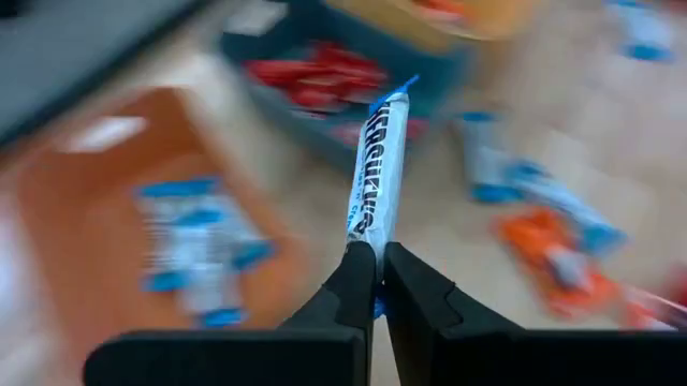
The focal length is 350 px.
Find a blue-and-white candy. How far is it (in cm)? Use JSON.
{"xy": [378, 161], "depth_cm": 11.2}
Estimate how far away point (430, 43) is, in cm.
31.0
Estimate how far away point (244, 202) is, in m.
0.281
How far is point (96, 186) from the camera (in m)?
0.290
